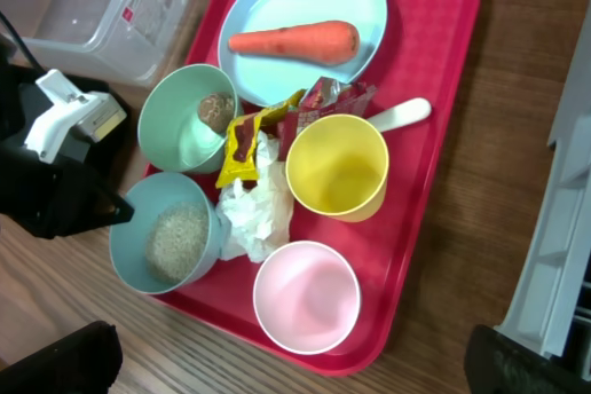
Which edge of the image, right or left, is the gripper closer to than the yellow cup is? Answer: Left
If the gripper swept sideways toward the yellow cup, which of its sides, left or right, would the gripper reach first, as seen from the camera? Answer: Left
